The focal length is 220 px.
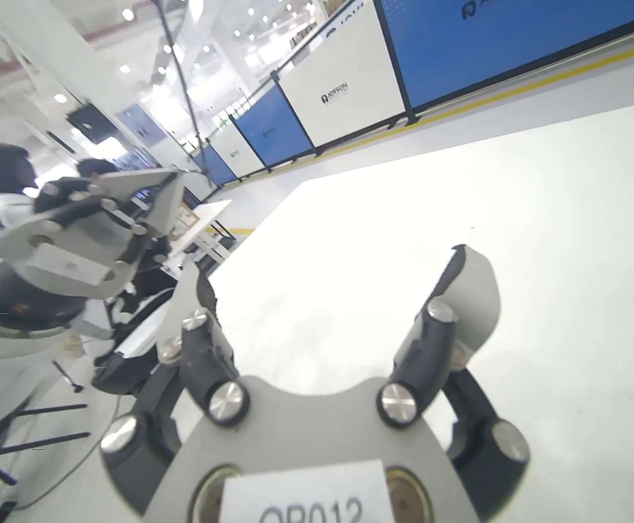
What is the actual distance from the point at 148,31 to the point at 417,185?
5.333 metres

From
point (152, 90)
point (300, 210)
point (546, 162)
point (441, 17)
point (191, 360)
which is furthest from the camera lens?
point (152, 90)

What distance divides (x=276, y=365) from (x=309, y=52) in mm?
2651

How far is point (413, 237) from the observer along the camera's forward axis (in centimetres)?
32.5

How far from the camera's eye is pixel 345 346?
26.3cm

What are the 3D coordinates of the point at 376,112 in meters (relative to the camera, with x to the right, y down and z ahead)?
(0.478, -1.323, 2.174)

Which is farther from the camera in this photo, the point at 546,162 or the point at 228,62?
the point at 228,62

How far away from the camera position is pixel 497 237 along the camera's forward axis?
0.842ft

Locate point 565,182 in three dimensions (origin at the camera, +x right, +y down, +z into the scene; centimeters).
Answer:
(28.0, -7.5, 25.9)

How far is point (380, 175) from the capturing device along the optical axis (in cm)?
50.7

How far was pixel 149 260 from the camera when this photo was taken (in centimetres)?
18.3

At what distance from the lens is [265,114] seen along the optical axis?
2.804 meters

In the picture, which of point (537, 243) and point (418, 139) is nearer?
point (537, 243)

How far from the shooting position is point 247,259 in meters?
0.547

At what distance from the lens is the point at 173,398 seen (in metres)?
0.075

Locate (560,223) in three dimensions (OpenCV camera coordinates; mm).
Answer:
(243, -24, 230)

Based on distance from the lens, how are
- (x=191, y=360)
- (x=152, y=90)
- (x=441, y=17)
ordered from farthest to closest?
(x=152, y=90)
(x=441, y=17)
(x=191, y=360)

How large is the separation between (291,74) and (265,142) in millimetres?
1054

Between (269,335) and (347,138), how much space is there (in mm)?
2634

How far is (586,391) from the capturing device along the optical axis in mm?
146

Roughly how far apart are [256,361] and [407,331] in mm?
219

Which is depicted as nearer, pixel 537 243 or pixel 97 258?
pixel 97 258

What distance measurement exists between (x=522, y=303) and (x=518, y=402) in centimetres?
8.3
